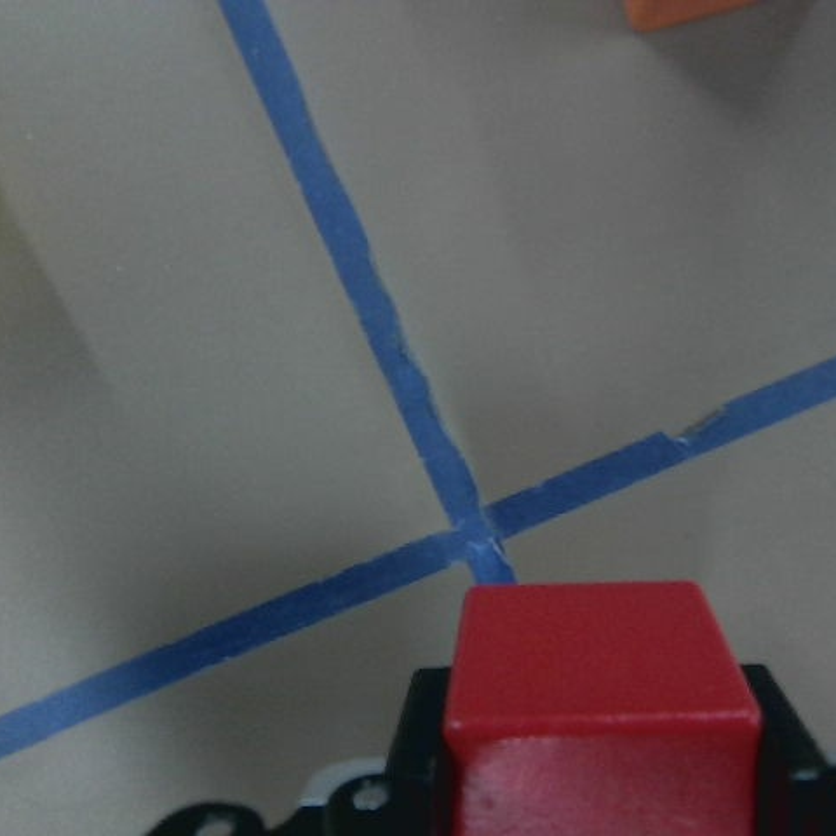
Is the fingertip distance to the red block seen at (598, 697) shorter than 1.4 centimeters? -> No
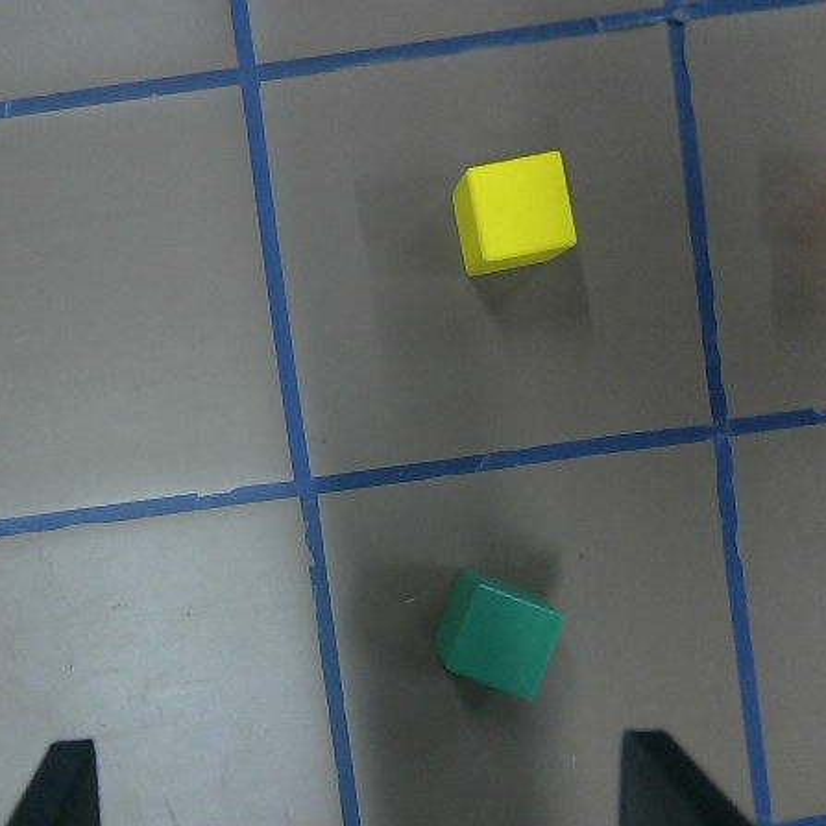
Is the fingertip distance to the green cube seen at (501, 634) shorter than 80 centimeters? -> Yes
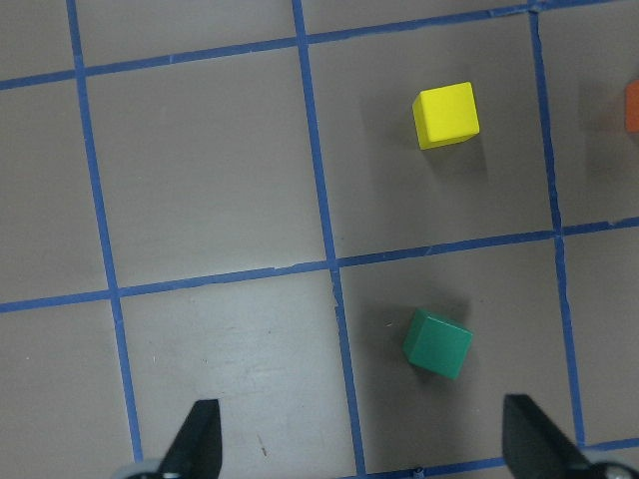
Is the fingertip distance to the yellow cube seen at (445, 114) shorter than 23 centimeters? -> No
